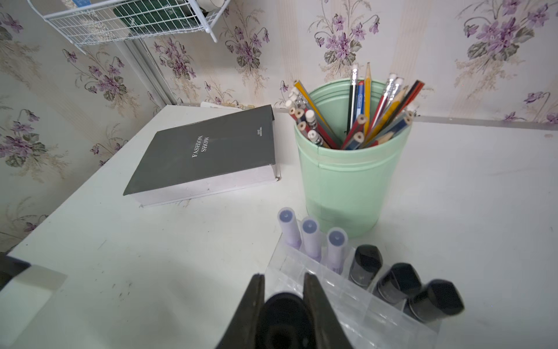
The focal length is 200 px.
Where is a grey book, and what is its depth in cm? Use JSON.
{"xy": [214, 155], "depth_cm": 34.9}
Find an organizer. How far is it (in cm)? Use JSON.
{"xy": [109, 21], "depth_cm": 27.9}
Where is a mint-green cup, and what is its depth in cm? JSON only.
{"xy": [345, 177], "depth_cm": 16.7}
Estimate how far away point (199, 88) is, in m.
0.560
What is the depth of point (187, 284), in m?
0.262
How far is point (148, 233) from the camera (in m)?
0.324
